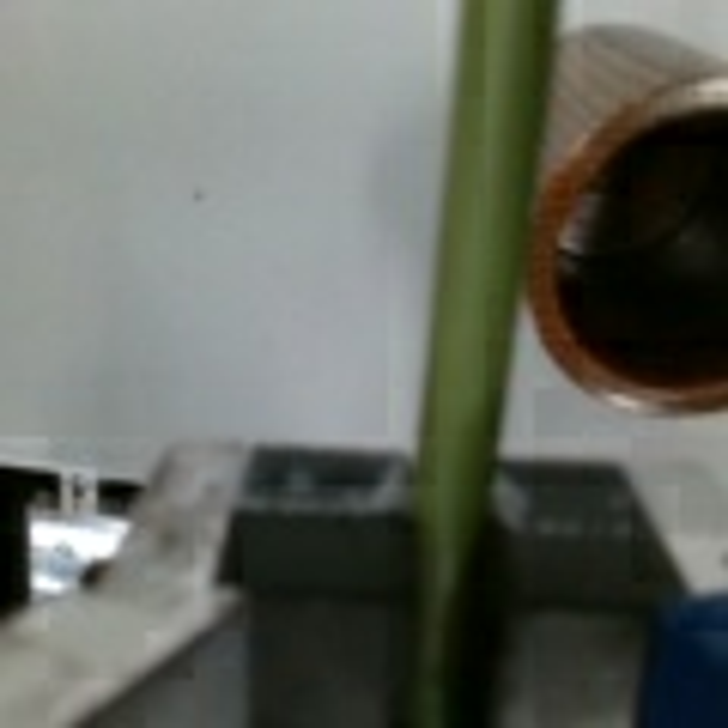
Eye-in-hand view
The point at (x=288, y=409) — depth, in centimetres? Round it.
42 centimetres
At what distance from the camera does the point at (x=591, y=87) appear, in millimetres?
255 millimetres
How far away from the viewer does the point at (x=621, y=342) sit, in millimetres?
287 millimetres
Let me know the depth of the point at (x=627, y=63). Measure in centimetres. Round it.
26 centimetres
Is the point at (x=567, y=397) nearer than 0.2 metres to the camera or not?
Nope
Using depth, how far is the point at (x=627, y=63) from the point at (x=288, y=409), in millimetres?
224 millimetres
